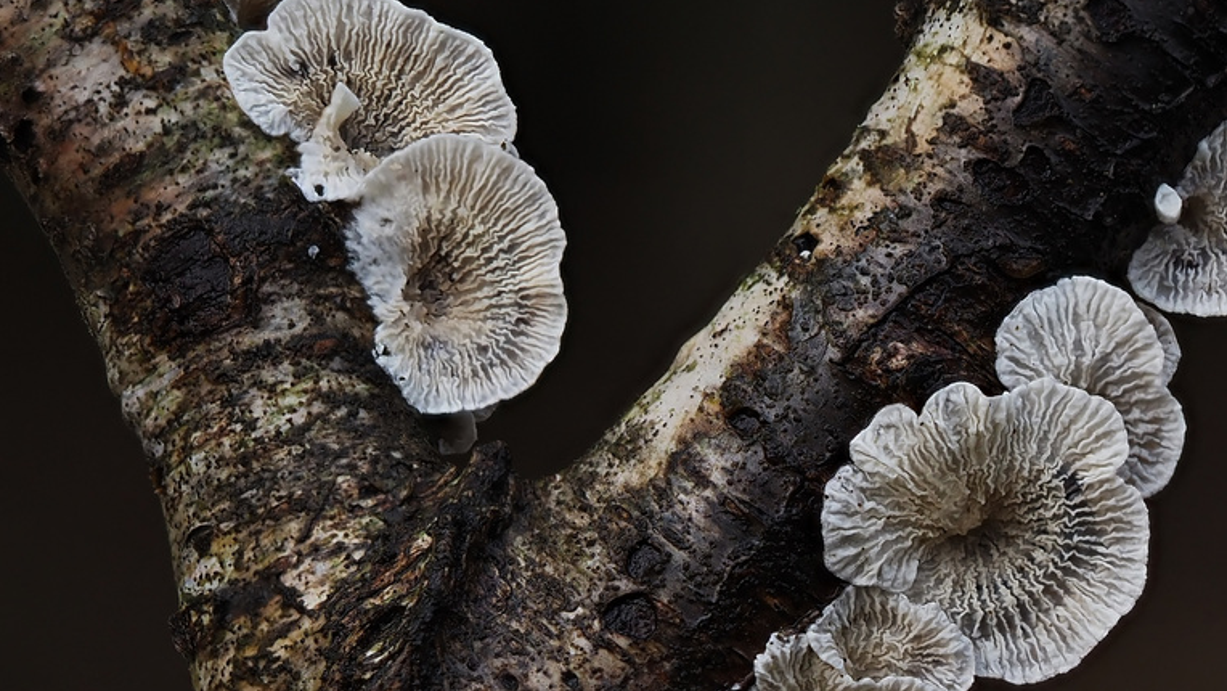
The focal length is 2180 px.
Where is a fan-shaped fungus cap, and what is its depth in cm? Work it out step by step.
Position in the image: (996, 521)
Edge pixels: (848, 460), (1144, 579)
Span in pixels = √((1144 - 848)² + (579 - 460)²) = 319 px
Physical span ≈ 1.4 cm
Distance = focal length · physical span / span in pixels = 2180 · 1.4 / 319 = 9.6 cm
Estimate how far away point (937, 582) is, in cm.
9.6
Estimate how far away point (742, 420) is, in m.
0.091
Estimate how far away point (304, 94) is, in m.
0.104
